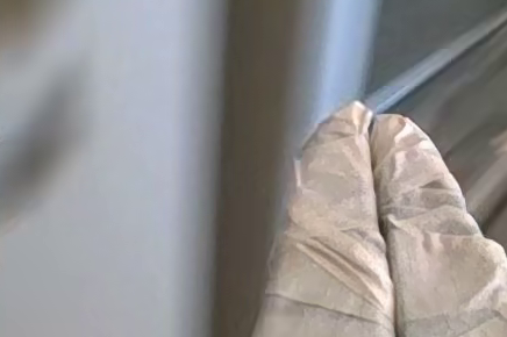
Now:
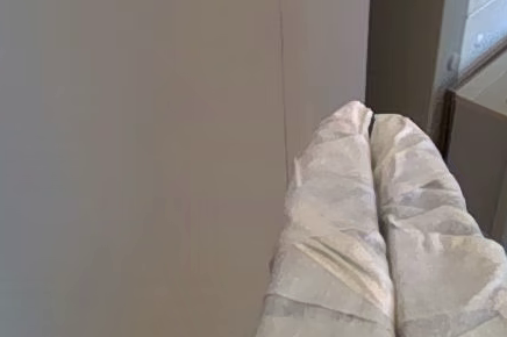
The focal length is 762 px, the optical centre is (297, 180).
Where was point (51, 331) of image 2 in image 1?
out of view
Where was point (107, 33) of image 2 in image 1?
out of view
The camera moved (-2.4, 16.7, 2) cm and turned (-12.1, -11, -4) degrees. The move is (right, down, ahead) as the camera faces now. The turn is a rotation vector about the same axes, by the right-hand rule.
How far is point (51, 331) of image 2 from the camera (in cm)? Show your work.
In image 1: out of view, so can't triangulate
Estimated depth ~ 32.8 cm
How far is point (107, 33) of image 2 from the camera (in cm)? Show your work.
In image 1: out of view, so can't triangulate
Estimated depth ~ 27.2 cm
